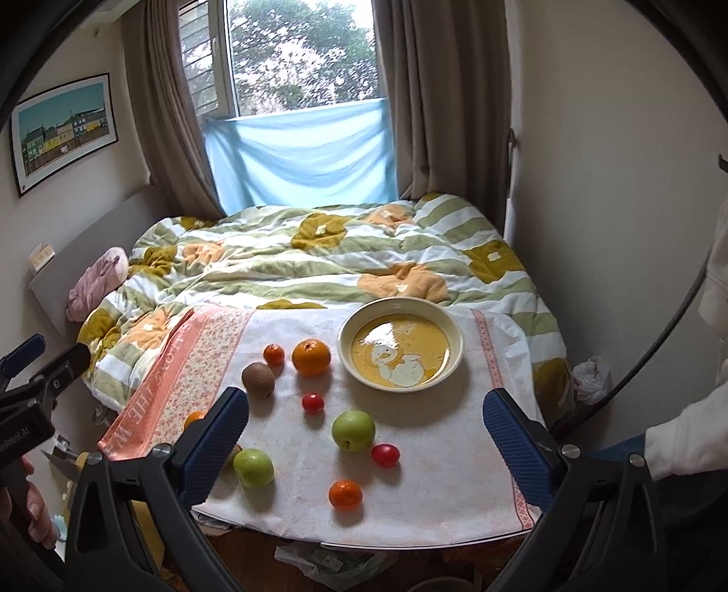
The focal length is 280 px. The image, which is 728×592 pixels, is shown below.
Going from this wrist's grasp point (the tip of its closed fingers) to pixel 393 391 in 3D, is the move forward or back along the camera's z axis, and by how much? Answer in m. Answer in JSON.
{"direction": "forward", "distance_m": 0.232}

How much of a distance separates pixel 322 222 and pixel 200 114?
3.983 feet

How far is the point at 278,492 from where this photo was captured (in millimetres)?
289

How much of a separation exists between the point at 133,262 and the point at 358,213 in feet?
3.917

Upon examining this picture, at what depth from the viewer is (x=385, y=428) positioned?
35.5cm

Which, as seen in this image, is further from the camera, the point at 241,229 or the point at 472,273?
the point at 241,229

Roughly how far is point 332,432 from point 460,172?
1301 millimetres

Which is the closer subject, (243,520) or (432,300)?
(243,520)

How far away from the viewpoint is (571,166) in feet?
2.292

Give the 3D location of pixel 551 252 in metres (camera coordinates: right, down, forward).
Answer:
(0.771, -0.244, 0.945)

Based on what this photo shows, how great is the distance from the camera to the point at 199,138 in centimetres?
120.0

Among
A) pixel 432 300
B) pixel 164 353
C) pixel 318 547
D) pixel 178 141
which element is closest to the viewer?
pixel 318 547

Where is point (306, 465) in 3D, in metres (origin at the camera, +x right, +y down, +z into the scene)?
(-0.076, 0.201, 0.320)

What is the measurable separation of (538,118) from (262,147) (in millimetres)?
1478

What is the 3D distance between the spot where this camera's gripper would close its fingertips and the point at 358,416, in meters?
0.216

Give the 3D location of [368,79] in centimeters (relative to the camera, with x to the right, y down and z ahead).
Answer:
(2.0, -127.1, 114.0)

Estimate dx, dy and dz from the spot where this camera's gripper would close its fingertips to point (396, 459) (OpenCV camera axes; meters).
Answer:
(0.037, 0.142, 0.173)

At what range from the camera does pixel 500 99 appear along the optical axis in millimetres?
949

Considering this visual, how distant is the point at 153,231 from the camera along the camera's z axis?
1149 mm

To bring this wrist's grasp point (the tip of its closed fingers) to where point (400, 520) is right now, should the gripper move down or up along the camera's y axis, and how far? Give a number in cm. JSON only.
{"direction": "down", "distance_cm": 20.7}

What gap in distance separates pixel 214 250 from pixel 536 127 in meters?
1.547

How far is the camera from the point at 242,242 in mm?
1159

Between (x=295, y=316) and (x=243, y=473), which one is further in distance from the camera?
(x=295, y=316)

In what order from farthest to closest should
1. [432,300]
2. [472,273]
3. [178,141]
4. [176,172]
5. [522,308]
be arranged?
[176,172] → [178,141] → [472,273] → [432,300] → [522,308]

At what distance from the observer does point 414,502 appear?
273 millimetres

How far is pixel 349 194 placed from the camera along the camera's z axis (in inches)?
61.23

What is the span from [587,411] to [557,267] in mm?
580
